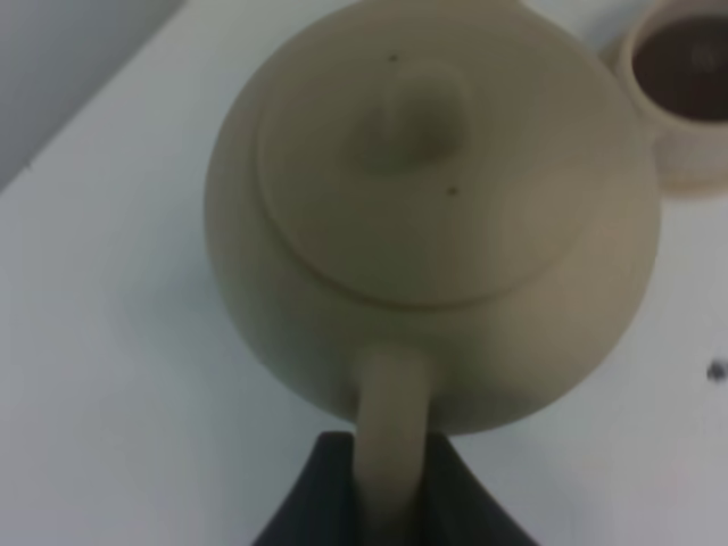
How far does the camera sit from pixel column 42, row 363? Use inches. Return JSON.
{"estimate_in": 9.6}
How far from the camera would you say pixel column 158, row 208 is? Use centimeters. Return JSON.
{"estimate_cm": 24.9}
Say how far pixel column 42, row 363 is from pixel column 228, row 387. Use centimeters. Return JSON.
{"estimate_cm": 7.0}
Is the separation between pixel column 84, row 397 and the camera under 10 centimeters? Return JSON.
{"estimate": false}
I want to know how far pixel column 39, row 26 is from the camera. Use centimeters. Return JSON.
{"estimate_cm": 28.1}
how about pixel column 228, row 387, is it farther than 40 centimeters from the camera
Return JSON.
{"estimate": false}
